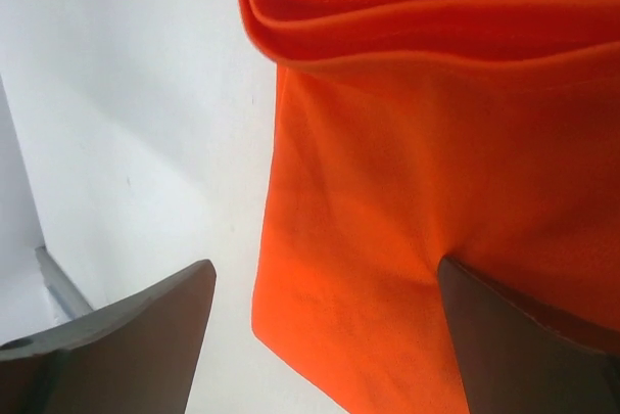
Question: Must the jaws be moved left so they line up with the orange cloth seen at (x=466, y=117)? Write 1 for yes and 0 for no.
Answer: 0

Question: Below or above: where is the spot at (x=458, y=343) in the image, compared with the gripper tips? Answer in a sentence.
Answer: In the image, the spot at (x=458, y=343) is below the gripper tips.

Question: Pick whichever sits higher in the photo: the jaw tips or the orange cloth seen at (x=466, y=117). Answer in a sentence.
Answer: The orange cloth seen at (x=466, y=117) is higher in the photo.

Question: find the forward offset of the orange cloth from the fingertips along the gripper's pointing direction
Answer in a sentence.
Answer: Only counting the approach direction, the orange cloth is forward of the fingertip plane by 1.3 centimeters.

